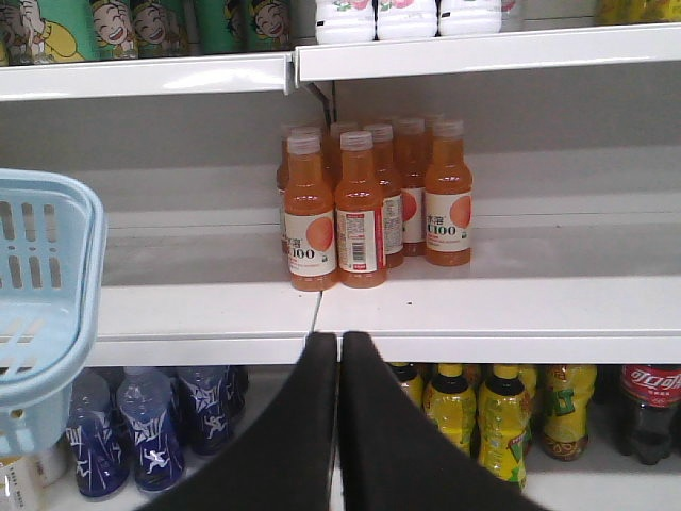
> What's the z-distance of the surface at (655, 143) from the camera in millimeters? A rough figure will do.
809 millimetres.
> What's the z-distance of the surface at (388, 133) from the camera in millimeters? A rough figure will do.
693 millimetres.
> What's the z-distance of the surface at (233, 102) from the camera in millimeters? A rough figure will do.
844 millimetres.
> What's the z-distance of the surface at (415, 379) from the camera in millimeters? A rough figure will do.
708 millimetres.
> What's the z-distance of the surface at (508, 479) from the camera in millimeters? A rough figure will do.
691 millimetres.
